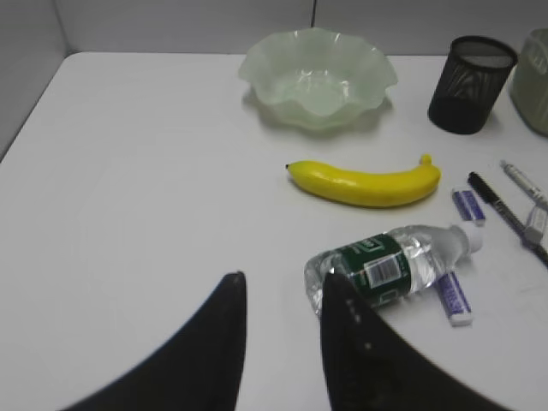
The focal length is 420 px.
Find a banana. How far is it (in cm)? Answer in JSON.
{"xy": [343, 186], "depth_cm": 46.4}
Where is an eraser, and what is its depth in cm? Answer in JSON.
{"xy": [449, 291], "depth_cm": 39.9}
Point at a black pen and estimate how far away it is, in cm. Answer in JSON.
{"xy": [476, 181], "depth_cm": 50.5}
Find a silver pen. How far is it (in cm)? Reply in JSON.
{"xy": [512, 171], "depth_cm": 52.1}
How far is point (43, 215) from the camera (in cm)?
45.4
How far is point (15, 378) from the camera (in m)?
0.340
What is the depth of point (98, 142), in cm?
53.8
